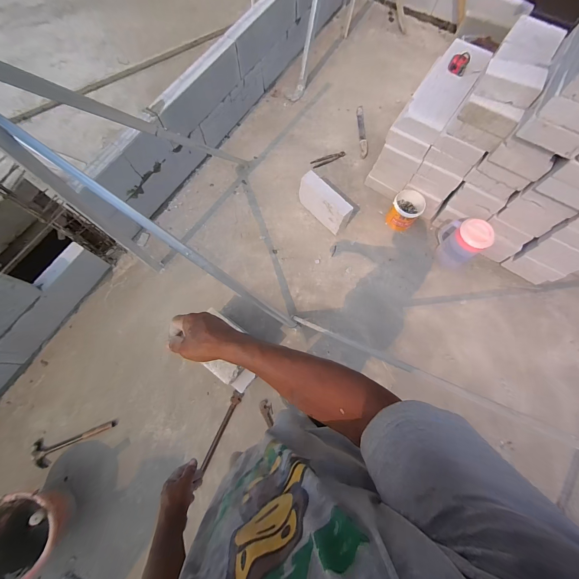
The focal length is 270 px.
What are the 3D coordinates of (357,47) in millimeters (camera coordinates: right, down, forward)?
(506, -1809, 2036)

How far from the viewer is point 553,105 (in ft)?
2.835

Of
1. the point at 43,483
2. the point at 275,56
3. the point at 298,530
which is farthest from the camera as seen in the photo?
the point at 275,56

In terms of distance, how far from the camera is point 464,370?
1.310 metres

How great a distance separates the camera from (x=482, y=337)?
1.388 meters

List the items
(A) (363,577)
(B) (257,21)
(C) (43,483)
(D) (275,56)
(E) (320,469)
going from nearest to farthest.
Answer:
(A) (363,577)
(E) (320,469)
(C) (43,483)
(B) (257,21)
(D) (275,56)

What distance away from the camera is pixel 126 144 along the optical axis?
46.79 inches

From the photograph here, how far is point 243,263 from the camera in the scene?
1479 millimetres

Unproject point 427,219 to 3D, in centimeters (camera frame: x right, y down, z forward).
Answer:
(77.0, -39.3, 152.3)

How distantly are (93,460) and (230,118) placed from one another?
6.405ft

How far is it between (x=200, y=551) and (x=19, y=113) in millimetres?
2582

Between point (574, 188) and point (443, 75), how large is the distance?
0.760 metres

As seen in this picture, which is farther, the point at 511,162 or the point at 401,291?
the point at 401,291

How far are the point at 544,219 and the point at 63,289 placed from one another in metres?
2.224

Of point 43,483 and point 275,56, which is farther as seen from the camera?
point 275,56

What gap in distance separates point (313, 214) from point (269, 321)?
647mm

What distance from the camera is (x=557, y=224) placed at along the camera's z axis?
1.166m

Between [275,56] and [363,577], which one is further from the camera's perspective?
[275,56]

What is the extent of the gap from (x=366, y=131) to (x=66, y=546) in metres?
2.609

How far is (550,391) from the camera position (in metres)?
1.293

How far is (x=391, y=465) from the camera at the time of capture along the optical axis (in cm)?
23.6

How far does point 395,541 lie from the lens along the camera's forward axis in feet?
0.599

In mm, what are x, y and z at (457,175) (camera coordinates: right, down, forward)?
(800, -543, 1297)
